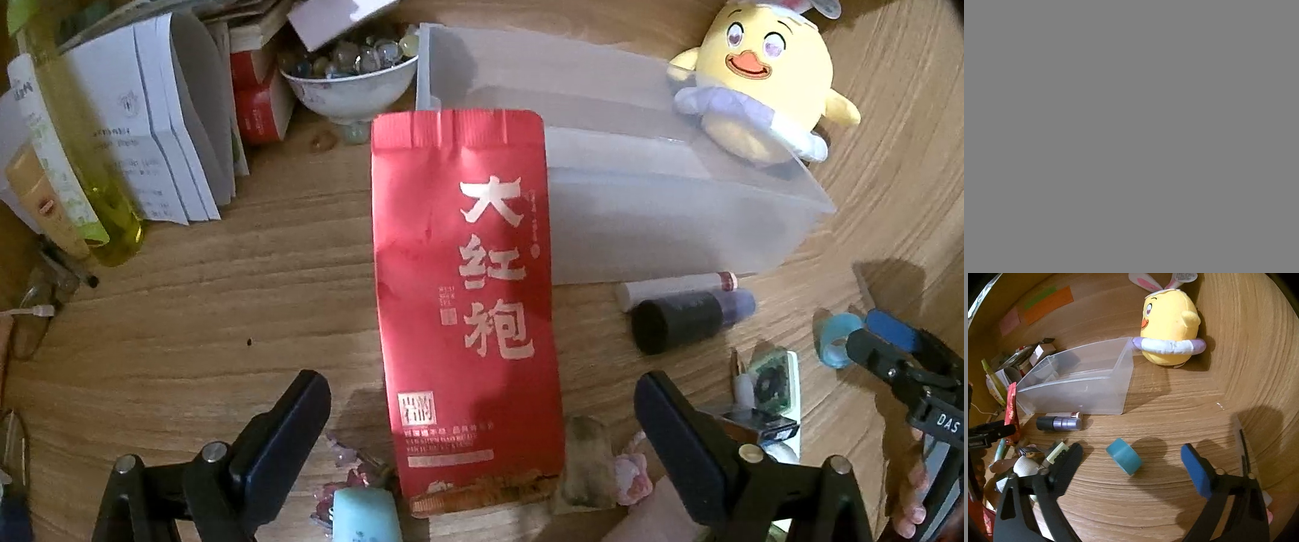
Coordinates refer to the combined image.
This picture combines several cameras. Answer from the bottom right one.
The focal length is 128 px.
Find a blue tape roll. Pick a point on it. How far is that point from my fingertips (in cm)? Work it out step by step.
Where the fingertips would meet: pixel (1132, 445), depth ≈ 12.9 cm
Blue tape roll: pixel (1124, 456), depth ≈ 11.2 cm
Forward = object depth - fingertip depth = 11.2 - 12.9 = -1.7 cm
Right of the fingertips ≈ -0.7 cm
Down from the fingertips ≈ 0.6 cm
Total distance = √(forward² + right² + down²) = √((-1.7)² + (-0.7)² + 0.6²) = 1.9 cm
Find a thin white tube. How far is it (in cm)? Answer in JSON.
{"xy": [1065, 414], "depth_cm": 19.6}
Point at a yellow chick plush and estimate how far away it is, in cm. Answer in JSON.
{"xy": [1169, 329], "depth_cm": 18.0}
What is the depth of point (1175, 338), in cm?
18.5
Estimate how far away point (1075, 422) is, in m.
0.179
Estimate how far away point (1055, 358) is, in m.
0.293
